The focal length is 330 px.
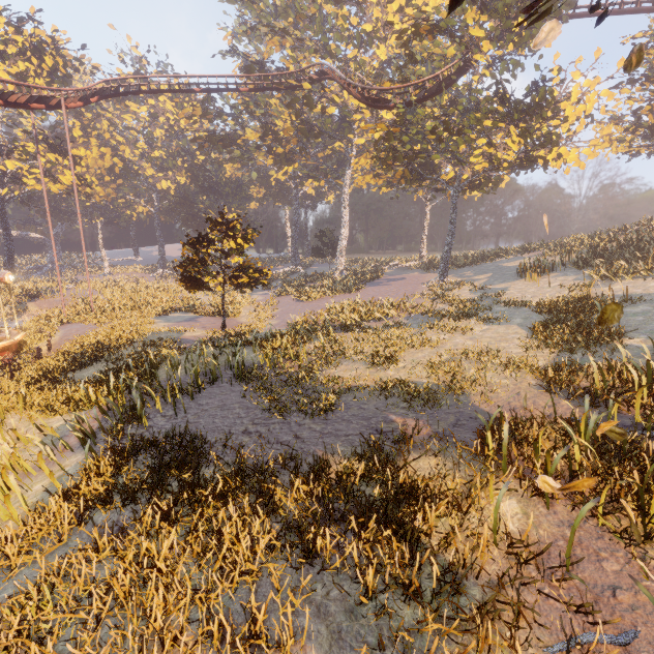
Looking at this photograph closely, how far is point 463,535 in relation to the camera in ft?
15.6

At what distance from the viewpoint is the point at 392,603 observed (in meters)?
4.03

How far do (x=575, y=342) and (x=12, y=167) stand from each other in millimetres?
54748

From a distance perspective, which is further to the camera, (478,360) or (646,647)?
(478,360)

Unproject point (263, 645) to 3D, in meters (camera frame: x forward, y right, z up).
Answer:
(3.51, -0.68, -3.39)

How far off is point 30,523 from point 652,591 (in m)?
9.43

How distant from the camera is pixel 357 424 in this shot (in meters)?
8.19

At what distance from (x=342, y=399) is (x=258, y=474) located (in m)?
3.51

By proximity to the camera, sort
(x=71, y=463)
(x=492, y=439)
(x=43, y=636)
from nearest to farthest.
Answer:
1. (x=43, y=636)
2. (x=492, y=439)
3. (x=71, y=463)

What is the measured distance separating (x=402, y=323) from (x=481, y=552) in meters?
13.6

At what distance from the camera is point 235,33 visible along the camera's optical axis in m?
44.6

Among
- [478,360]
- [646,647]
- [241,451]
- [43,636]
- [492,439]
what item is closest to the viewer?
[646,647]

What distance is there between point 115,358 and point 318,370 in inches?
476

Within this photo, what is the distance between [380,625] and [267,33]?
5281cm

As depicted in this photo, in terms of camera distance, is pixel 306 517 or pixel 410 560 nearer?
pixel 410 560

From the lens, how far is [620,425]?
643 centimetres

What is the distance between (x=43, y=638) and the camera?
13.7ft

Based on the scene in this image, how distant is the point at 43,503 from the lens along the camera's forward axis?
6722 mm

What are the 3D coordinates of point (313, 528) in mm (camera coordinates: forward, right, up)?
(4886, -206, -2983)

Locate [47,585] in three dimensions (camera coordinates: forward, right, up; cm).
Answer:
(476, -403, -372)

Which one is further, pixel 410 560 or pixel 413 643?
pixel 410 560

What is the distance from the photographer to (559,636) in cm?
344

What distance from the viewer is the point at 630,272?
56.2 ft
